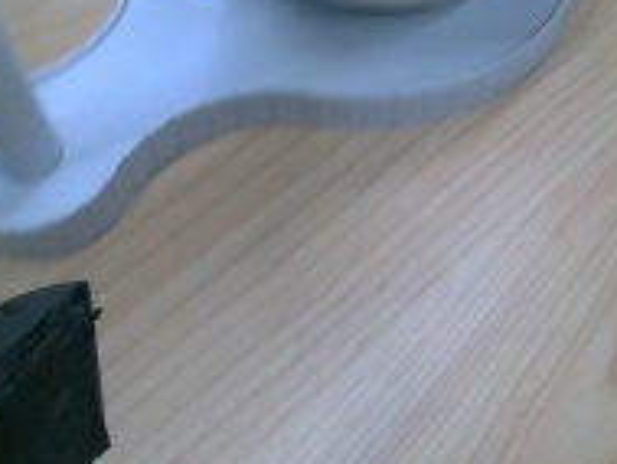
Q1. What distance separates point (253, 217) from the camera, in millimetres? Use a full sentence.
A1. Looking through the camera, point (253, 217) is about 219 millimetres away.

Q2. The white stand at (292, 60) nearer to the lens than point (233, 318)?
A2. no

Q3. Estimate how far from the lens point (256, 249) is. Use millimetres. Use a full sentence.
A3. Looking through the camera, point (256, 249) is about 212 millimetres away.

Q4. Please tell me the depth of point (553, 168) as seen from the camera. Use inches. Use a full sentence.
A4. Along the camera's viewing axis, point (553, 168) is 8.9 inches out.

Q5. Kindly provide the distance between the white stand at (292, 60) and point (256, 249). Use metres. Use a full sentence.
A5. In the real scene, the white stand at (292, 60) and point (256, 249) are separated by 0.067 metres, point to point.

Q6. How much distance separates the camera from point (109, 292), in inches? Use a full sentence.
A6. The distance from the camera to point (109, 292) is 8.1 inches.

